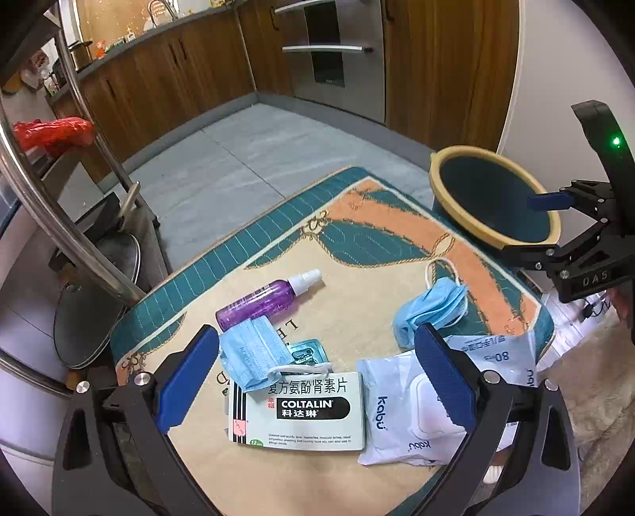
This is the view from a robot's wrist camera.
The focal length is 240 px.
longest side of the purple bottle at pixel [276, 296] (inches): 5
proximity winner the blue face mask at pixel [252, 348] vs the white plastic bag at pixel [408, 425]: white plastic bag
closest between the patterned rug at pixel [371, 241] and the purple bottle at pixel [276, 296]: purple bottle
